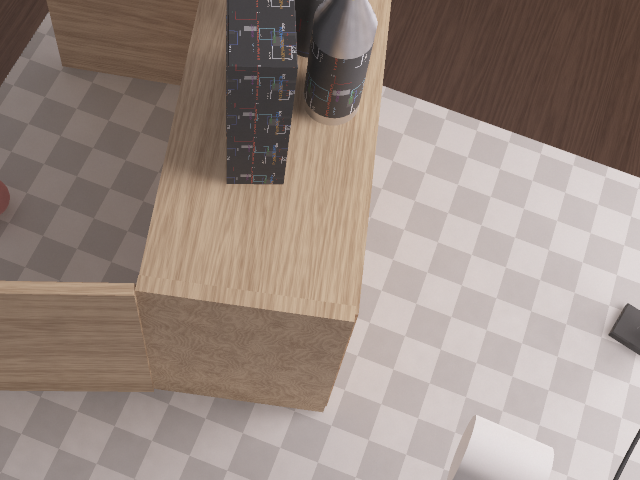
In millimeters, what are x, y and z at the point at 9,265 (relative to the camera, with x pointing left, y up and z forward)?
(423, -35, 1316)

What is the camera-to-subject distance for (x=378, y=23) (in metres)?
1.147

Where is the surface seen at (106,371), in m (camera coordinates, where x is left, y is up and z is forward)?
(0.260, -0.160, 1.176)

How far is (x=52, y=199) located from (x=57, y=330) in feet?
1.198

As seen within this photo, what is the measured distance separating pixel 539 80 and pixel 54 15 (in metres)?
1.668

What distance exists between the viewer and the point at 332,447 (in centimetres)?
124.7

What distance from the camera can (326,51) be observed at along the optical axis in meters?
0.966

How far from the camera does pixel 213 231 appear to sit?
100.6cm

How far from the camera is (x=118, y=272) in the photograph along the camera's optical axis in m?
1.326

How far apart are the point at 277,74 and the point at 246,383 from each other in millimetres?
470

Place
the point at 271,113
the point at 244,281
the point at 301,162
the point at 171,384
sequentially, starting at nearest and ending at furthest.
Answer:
the point at 271,113 < the point at 244,281 < the point at 301,162 < the point at 171,384

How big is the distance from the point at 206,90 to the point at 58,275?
1.286 feet

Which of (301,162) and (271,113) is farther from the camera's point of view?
(301,162)

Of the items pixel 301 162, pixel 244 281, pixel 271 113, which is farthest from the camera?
pixel 301 162

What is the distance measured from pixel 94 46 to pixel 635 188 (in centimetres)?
83.5

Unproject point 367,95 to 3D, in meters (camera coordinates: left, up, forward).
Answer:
(-0.054, 0.164, 1.100)

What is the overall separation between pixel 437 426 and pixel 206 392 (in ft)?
1.005

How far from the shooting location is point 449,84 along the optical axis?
2.660 meters

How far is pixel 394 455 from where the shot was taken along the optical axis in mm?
1250

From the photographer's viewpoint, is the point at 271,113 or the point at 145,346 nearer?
the point at 271,113

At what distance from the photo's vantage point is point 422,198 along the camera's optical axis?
1.423 metres

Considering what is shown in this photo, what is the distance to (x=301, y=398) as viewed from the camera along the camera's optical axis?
122.3 centimetres
